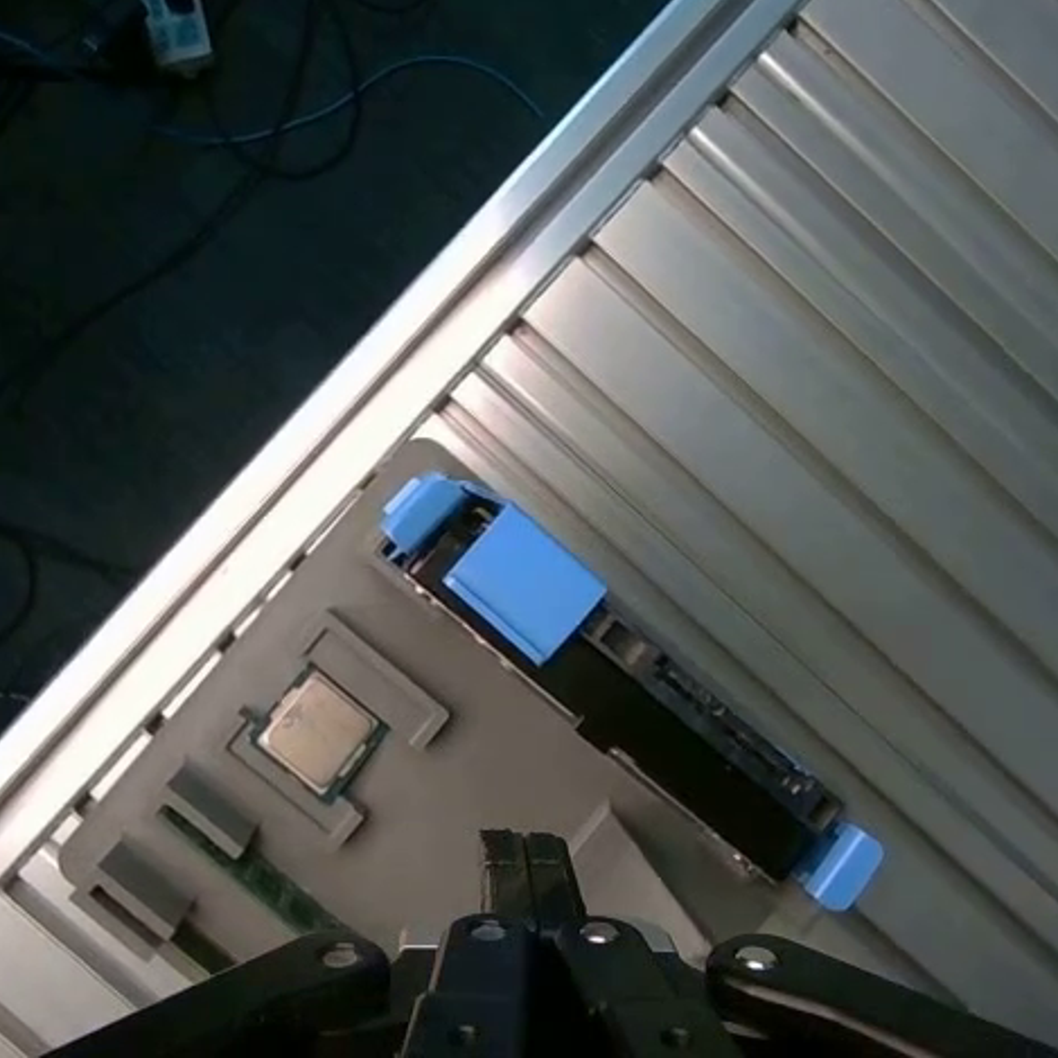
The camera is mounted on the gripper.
Would it be a mistake to say the processor chip at (316, 732) is farther from the camera than the disk at (677, 707)?
No.
If the image were flipped left-to-right, on which side of the disk at (677, 707) would the processor chip at (316, 732) be, right or left?
Right.
Making a two-panel strip of the processor chip at (316, 732) and the disk at (677, 707) arranged as they are in the photo, which panel goes on the left, the processor chip at (316, 732) or the disk at (677, 707)?
The processor chip.
